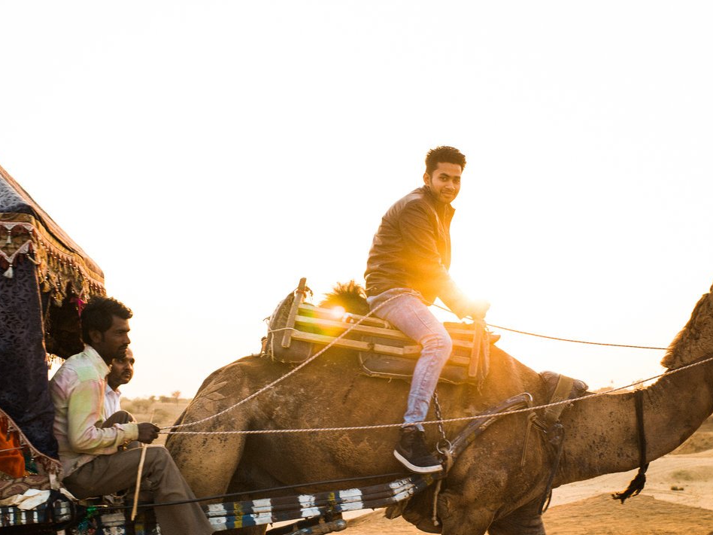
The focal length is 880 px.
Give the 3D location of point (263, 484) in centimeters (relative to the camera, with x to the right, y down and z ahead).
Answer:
(-64, 150, 609)

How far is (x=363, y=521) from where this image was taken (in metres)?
20.3

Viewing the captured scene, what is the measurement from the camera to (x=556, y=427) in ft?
20.1

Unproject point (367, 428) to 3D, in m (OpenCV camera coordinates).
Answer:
(0.08, 1.09, 5.93)

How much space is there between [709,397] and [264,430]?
3.24 metres

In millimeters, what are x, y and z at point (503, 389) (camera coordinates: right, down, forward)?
(1054, 874, 6211)

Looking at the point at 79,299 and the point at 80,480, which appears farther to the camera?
the point at 79,299

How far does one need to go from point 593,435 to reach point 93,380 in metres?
3.48

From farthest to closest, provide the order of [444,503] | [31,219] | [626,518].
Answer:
[626,518], [444,503], [31,219]

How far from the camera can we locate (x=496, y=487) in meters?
5.79

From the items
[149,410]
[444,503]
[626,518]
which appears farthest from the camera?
[149,410]

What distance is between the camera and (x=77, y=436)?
507 centimetres

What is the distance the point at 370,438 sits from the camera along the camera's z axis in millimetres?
5899

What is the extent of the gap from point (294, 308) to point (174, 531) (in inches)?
66.3

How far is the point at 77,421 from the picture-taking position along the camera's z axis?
5082mm

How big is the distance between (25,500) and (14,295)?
1.12 metres

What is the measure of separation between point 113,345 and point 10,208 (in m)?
0.99

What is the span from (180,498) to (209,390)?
3.07ft

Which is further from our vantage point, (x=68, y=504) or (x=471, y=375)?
(x=471, y=375)

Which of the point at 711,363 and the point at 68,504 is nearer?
the point at 68,504

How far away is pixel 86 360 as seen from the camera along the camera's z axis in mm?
5246

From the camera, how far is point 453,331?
20.1 ft

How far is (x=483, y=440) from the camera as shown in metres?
5.90
